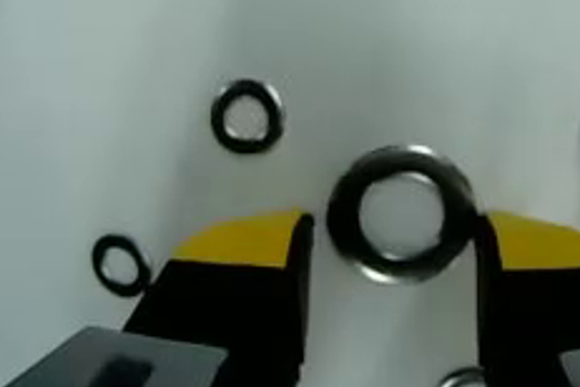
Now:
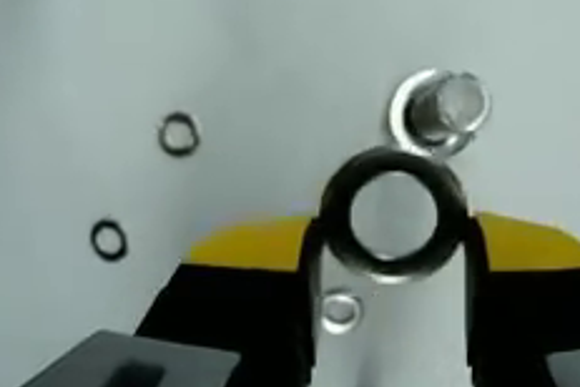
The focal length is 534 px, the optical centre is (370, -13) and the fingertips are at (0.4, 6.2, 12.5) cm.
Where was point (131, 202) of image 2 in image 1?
[152, 213]
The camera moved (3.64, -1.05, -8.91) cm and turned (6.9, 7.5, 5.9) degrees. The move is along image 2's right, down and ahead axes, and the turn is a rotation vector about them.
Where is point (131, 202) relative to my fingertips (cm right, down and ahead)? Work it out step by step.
In image 1: (152, 213)
Lens distortion: noticeable, but triangulation still works here
Corrected for the turn = (152, 213) rotated by (-6.9, -7.5, -5.9) degrees = (79, 340)
Disparity in y = 340 - 202 = 138 px
Pixels from centre = 340 - (-13) = 353 px
Depth = (focal length · move down - pixels from centre · move ahead) / disparity = (534 · (-1.05) - 353 · (-8.91)) / 138 = (-560.7 - (-3145.23)) / 138 = 2584.53 / 138 = 18.7 cm
Right of the camera ≈ -9.6 cm
Down from the camera ≈ 8.7 cm
From the fingertips = (right, down, depth) - fingertips = (-9.6, 8.7, 18.7) - (0.4, 6.2, 12.5) = (-10.0, 2.5, 6.2) cm
Would the fingertips close on that exact spot? no
